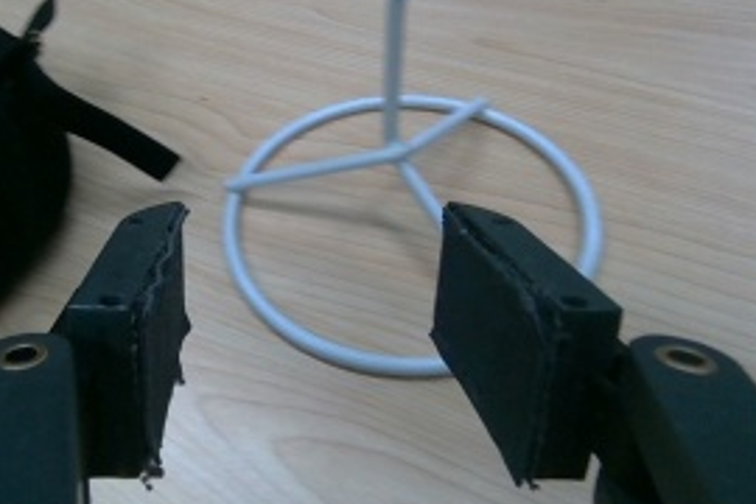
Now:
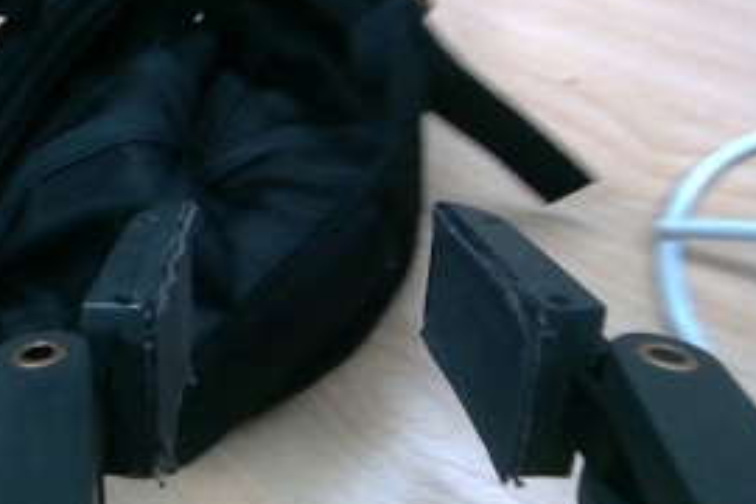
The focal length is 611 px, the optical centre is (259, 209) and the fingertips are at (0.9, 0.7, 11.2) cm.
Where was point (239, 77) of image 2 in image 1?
out of view
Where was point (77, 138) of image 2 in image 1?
out of view
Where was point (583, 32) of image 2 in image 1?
[220, 63]
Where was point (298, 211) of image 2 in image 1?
out of view
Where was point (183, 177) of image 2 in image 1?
out of view
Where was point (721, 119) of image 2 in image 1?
[293, 111]
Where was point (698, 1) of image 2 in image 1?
[299, 35]
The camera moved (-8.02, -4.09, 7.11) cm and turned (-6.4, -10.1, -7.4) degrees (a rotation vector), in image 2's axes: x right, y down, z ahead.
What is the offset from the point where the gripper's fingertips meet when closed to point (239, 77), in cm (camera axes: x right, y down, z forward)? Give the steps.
In image 1: out of view, so can't triangulate
Estimated depth ~ 23.7 cm
Right of the camera = (x - centre x) * depth / focal length = (239 - 259) * 23.7 / 611 = -0.8 cm
Down from the camera = (y - centre y) * depth / focal length = (77 - 209) * 23.7 / 611 = -5.1 cm
Offset = (right, down, depth) - fingertips = (-0.8, -5.1, 23.7) - (0.9, 0.7, 11.2) = (-1.7, -5.8, 12.5) cm
Would closing now pinch that exact spot? no
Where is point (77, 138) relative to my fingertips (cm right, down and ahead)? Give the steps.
In image 1: out of view, so can't triangulate
Estimated depth ~ 20.5 cm
Right of the camera = (x - centre x) * depth / focal length = (77 - 259) * 20.5 / 611 = -6.1 cm
Down from the camera = (y - centre y) * depth / focal length = (138 - 209) * 20.5 / 611 = -2.4 cm
Offset = (right, down, depth) - fingertips = (-6.1, -2.4, 20.5) - (0.9, 0.7, 11.2) = (-7.0, -3.1, 9.3) cm
Would closing now pinch that exact spot? no
